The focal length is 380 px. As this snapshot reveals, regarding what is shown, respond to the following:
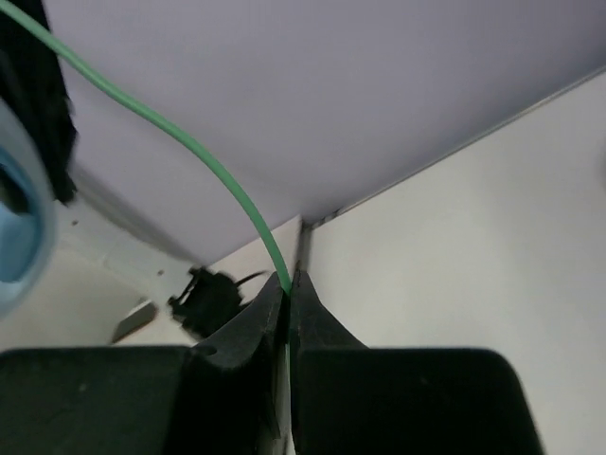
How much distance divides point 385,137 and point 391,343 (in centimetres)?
35.5

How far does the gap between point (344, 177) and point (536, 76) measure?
0.327 metres

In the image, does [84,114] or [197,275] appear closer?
[197,275]

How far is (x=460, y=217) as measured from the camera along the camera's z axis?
1.514ft

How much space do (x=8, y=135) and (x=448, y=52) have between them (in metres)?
0.554

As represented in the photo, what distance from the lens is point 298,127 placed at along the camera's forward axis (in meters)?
0.626

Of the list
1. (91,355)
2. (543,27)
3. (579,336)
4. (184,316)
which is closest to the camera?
(91,355)

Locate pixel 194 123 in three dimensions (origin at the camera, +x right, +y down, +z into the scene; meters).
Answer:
(-0.189, -0.183, 0.641)

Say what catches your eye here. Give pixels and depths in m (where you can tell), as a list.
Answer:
- green cable [189, 142]
- blue ear cup [17, 223]: 0.161 m
- grey wall [331, 85]: 0.579 m

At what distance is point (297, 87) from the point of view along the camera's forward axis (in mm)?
586

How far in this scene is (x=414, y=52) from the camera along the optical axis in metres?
0.538

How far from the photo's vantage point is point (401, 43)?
1.744 ft

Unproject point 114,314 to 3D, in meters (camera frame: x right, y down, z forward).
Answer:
(-0.571, 0.251, 1.112)

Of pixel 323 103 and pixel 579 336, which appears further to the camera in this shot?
pixel 323 103

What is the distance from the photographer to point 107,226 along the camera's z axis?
0.473 meters

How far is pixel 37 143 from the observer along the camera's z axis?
0.152 m

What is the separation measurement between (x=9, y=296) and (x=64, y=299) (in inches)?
42.63

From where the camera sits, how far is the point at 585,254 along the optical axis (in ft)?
1.079
